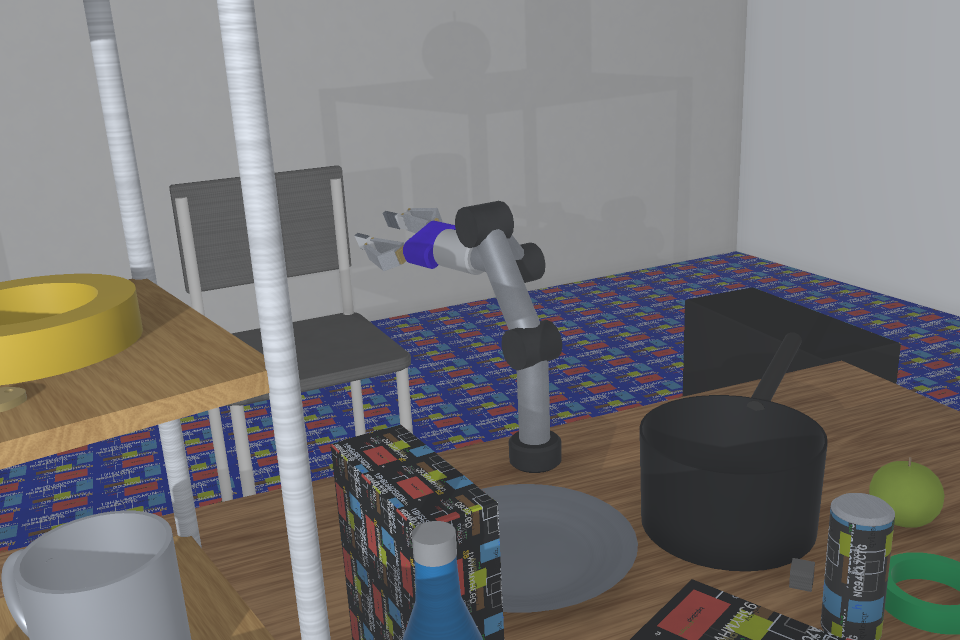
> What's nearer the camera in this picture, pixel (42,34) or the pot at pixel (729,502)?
the pot at pixel (729,502)
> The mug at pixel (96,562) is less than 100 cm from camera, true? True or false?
true
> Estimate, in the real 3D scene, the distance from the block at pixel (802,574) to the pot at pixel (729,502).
9.9 cm
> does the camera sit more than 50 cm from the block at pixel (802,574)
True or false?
true
